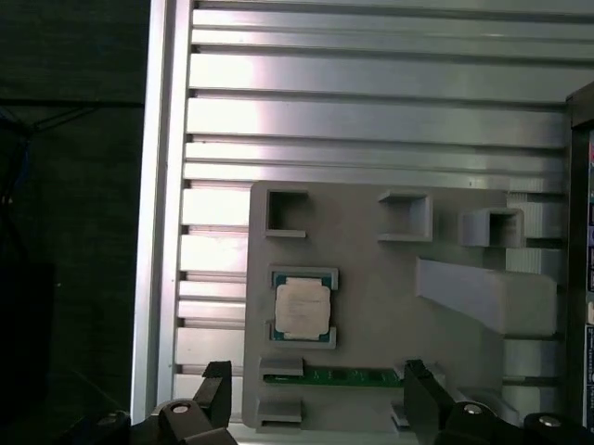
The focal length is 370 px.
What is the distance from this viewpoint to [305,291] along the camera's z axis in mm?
294

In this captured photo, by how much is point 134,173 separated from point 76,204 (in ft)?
0.69

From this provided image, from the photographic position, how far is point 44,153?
3.870 feet

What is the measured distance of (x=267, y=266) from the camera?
0.31 metres

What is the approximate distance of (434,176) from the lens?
0.32 metres

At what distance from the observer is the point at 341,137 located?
320mm

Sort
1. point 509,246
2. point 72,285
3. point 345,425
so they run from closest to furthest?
1. point 509,246
2. point 345,425
3. point 72,285

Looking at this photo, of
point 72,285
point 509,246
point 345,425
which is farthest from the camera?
point 72,285

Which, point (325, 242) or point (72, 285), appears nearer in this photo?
point (325, 242)

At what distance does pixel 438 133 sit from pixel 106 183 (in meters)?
1.13

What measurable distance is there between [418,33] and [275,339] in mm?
291

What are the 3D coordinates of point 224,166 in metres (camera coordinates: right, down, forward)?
(-0.062, -0.052, 0.320)

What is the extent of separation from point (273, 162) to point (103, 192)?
1041 mm

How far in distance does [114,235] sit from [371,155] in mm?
1065

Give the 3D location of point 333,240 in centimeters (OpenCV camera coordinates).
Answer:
(3.2, 1.2, 31.0)

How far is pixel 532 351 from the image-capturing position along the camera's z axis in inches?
12.42

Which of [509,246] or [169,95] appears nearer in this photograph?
[509,246]

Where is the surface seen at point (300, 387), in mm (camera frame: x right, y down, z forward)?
(4, 134, 306)

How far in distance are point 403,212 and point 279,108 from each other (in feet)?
0.46

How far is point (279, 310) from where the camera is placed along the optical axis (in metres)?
0.29

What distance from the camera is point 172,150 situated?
1.049 ft

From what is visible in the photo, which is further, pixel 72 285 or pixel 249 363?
pixel 72 285

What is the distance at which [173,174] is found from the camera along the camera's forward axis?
31.9cm
